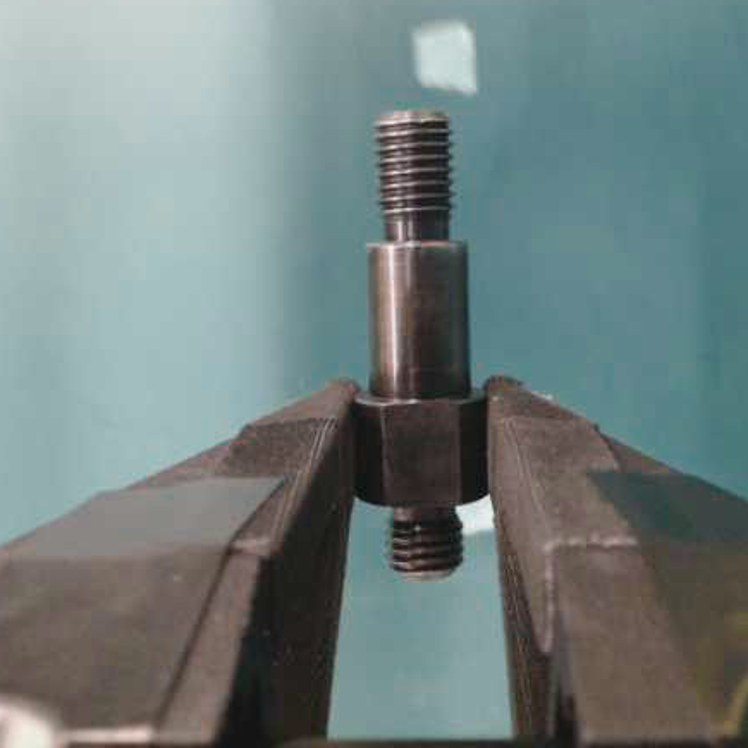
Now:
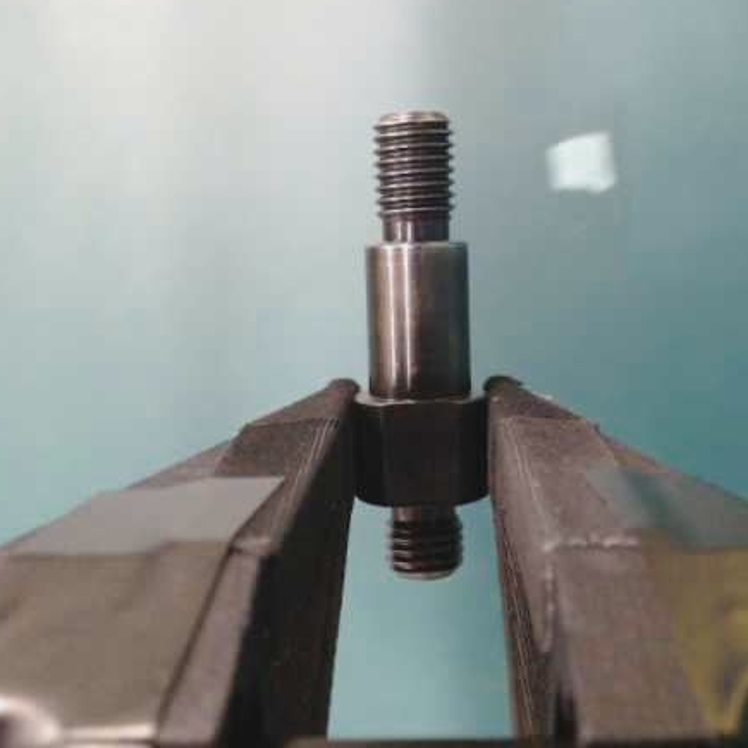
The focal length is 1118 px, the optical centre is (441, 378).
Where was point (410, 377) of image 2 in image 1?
moved
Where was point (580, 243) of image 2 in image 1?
hidden
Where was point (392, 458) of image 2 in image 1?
moved
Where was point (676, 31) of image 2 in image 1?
out of view
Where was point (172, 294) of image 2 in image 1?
[2, 188]
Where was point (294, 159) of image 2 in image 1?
[138, 44]
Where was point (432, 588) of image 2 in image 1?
hidden
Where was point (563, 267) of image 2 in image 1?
hidden
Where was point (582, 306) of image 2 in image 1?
hidden
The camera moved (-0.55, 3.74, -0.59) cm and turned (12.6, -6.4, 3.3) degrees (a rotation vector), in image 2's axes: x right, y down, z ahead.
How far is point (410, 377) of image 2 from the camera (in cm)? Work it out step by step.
Same point in image 1: it moved, so can't triangulate
Estimated depth: about 15.4 cm
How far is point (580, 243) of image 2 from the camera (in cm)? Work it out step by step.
Same point in image 1: hidden, so can't triangulate
Estimated depth: about 24.8 cm
